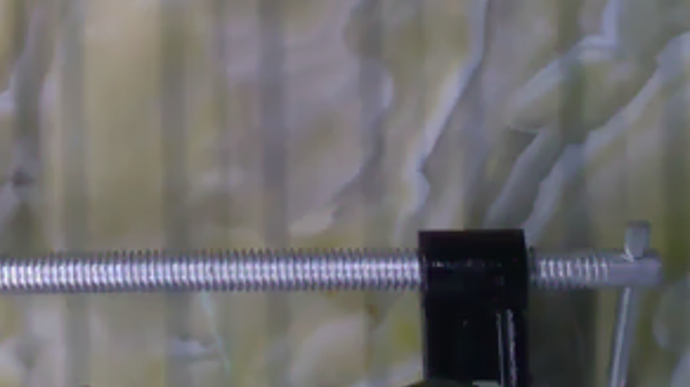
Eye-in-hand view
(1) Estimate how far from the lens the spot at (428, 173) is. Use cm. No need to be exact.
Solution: 42 centimetres
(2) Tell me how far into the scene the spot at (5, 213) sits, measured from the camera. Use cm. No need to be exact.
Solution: 41 centimetres
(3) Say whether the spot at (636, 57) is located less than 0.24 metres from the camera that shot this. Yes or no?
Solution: No
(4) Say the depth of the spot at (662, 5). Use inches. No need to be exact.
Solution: 16 inches
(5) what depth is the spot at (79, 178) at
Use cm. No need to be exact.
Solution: 41 centimetres
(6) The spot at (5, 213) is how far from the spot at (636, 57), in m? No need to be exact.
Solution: 0.25 metres
